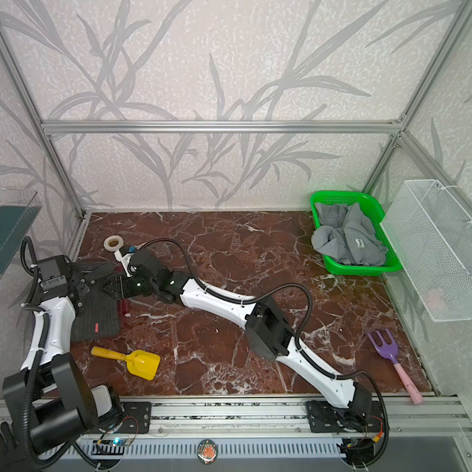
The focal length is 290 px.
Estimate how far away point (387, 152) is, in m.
1.038
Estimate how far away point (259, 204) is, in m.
1.278
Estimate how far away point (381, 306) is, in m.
0.972
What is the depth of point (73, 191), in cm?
118.5
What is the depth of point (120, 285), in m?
0.783
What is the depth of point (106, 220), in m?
1.226
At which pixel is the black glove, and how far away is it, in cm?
(6, 448), 70.2 cm
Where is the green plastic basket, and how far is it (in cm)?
(352, 238), 104.8 cm
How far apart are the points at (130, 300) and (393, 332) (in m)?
0.850
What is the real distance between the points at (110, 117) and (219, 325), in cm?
77.1
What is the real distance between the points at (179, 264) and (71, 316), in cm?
52.2
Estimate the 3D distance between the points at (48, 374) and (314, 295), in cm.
82.6
